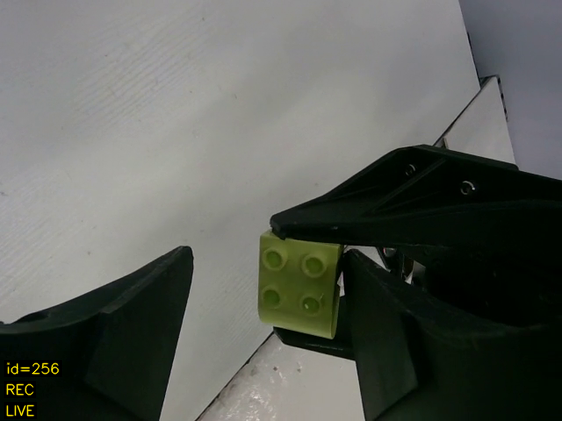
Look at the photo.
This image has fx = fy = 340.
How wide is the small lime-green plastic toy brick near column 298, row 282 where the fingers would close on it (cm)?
3.2 cm
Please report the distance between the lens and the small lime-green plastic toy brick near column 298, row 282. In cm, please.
13.5 cm
